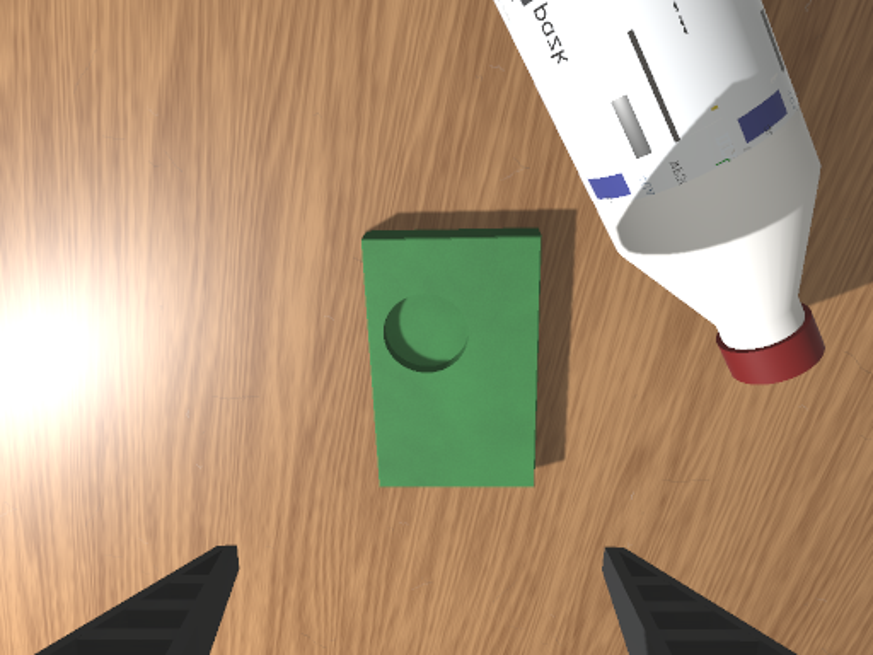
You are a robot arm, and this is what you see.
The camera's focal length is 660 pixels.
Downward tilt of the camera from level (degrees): 68
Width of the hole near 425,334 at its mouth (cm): 3
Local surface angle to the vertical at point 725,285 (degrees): 56
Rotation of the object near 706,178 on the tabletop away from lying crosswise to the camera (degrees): 60
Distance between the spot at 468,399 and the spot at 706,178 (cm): 12
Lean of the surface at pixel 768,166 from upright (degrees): 70
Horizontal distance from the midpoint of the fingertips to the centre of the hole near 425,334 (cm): 1
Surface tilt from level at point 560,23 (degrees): 42
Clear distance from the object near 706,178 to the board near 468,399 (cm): 2
